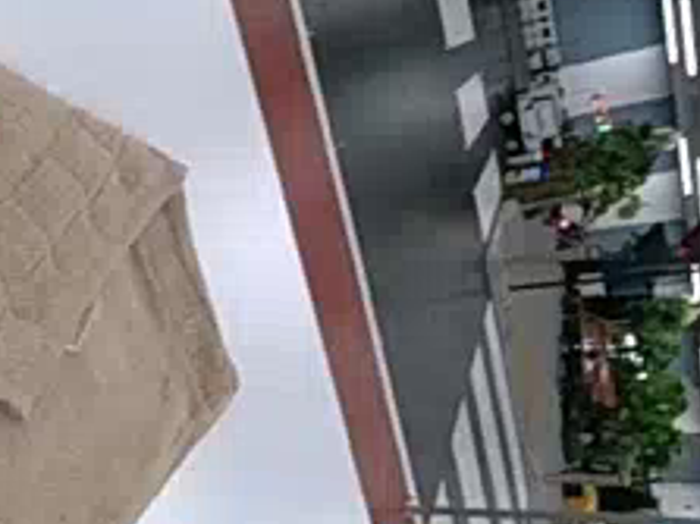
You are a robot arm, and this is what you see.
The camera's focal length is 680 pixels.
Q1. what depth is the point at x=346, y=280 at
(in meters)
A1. 3.15

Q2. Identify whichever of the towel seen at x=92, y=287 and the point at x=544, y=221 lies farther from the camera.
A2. point at x=544, y=221

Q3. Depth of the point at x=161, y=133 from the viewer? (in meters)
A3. 0.40

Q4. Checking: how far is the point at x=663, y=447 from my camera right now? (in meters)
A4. 10.12

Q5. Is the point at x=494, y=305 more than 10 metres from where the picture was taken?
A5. no

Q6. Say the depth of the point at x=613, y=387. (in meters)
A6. 10.68

